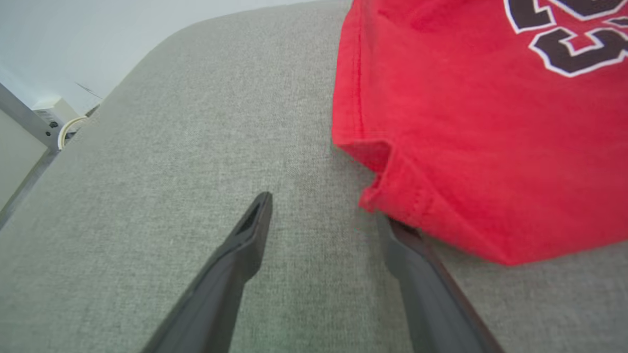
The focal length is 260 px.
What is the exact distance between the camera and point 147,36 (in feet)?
1.726

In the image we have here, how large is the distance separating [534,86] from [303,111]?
137 millimetres

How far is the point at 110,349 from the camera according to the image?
0.351ft

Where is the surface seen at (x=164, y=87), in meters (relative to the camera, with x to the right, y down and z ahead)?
(-0.130, -0.077, 0.230)

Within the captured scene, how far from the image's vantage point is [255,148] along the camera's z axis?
0.156 meters

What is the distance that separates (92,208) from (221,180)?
8.6 cm

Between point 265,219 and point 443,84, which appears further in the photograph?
point 443,84

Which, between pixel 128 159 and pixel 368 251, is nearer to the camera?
pixel 368 251

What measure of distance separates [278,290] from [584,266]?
12.7 cm

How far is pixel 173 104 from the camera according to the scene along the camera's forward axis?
206mm

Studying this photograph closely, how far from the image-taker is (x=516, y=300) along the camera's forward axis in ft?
0.304

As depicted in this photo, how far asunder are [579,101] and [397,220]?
0.136m

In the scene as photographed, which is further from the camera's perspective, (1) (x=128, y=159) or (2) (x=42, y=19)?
(2) (x=42, y=19)

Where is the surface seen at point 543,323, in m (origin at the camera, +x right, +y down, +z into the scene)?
(0.086, 0.055, 0.087)

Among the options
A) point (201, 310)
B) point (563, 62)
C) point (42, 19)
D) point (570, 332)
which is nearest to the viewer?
point (201, 310)

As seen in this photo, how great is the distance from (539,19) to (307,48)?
16.7 centimetres

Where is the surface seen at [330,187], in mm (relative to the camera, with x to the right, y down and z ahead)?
(9, 6, 132)

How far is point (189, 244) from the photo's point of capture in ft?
0.419

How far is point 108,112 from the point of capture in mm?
230

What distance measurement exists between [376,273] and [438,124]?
85mm

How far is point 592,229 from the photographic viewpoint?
0.091 m

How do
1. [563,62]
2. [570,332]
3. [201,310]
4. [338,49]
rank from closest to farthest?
[201,310] → [570,332] → [563,62] → [338,49]

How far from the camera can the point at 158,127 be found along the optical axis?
0.191 m
